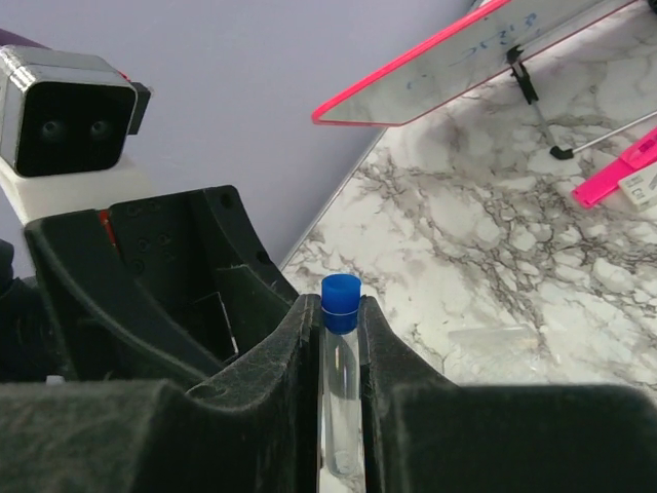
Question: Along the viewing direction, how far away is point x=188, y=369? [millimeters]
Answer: 145mm

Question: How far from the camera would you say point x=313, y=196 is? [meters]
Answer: 0.71m

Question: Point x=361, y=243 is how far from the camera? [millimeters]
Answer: 593mm

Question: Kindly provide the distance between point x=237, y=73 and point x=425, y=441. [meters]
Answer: 0.61m

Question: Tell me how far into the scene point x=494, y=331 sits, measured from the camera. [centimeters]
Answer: 43cm

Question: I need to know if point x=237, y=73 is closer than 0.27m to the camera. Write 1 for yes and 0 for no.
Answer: 0

